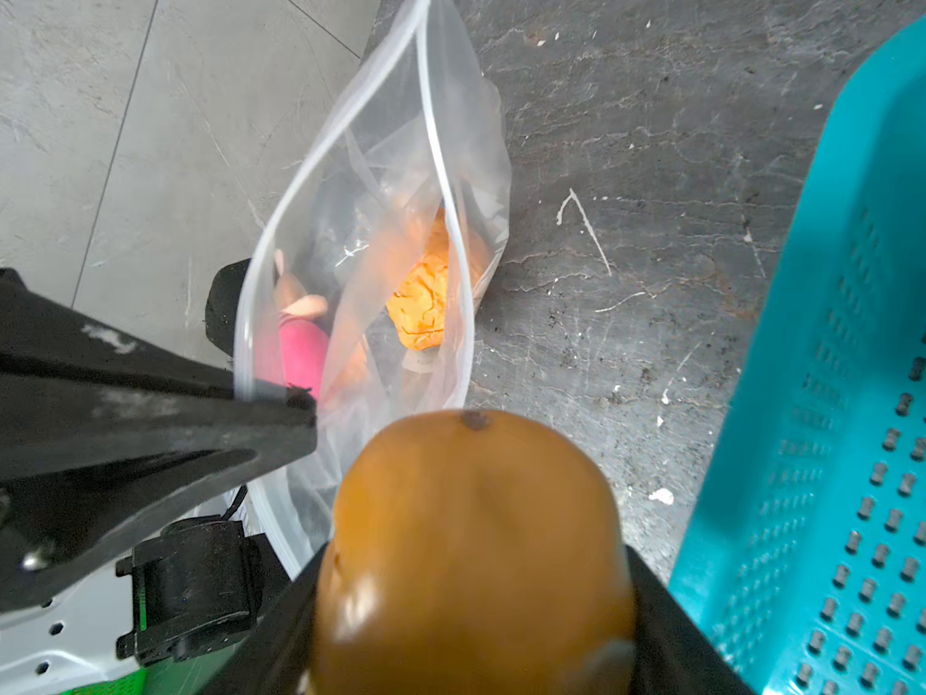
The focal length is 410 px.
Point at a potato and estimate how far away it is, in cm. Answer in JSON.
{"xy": [471, 551], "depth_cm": 6.5}
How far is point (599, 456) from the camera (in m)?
0.255
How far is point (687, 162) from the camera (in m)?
0.246
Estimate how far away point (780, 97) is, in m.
0.221
